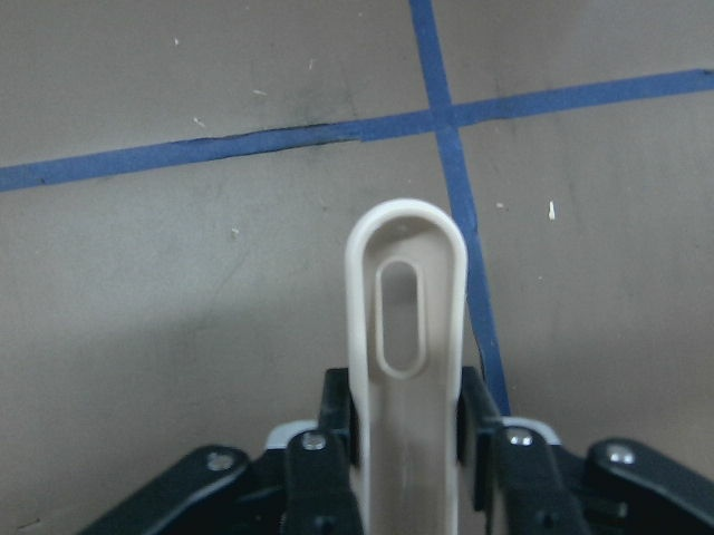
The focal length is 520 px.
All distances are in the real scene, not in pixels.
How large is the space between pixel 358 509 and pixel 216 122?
182 millimetres

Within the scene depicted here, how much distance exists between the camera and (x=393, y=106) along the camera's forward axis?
0.224 meters

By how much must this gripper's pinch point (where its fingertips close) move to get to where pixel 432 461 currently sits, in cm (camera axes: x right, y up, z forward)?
(0.9, -2.3, 0.4)

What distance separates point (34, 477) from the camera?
20.6cm

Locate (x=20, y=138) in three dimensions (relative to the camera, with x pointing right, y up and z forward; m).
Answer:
(-0.142, 0.053, 0.214)

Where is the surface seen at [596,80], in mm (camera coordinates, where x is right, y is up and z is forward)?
(102, 82, 231)

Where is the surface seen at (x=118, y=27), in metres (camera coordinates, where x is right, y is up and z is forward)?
(-0.104, 0.101, 0.219)

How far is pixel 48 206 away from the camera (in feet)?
0.699

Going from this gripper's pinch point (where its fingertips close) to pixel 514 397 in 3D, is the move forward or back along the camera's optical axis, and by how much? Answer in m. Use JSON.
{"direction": "forward", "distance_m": 0.061}

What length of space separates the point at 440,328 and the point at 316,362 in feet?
0.257

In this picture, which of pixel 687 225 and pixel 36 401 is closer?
pixel 36 401

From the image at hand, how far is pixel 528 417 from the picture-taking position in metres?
0.220

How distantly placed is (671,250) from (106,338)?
0.795 ft

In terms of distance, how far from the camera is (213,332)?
0.702 ft

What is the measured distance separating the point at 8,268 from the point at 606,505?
0.740 feet

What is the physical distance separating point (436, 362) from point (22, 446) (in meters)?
0.171

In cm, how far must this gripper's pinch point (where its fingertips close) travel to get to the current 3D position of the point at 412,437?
1.7

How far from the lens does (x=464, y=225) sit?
8.79 inches

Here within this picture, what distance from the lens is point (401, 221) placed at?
0.138m

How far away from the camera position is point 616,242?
227mm

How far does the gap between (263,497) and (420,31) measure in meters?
0.199

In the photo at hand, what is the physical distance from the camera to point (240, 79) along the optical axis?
0.725ft

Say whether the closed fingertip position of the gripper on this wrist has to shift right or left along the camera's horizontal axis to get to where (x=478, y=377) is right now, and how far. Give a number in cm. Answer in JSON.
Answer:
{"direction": "right", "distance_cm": 2.0}
